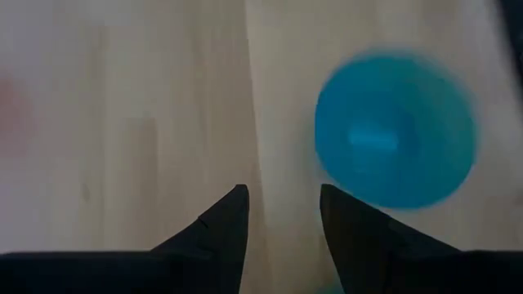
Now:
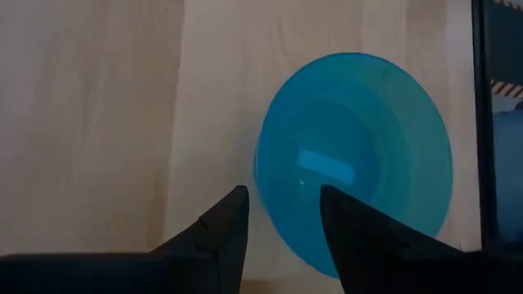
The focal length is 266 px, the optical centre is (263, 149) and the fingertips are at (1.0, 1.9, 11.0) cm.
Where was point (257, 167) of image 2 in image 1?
[319, 154]
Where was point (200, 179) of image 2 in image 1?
[282, 170]
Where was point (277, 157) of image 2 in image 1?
[332, 145]
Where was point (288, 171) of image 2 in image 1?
[344, 152]
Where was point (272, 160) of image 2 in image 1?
[329, 147]
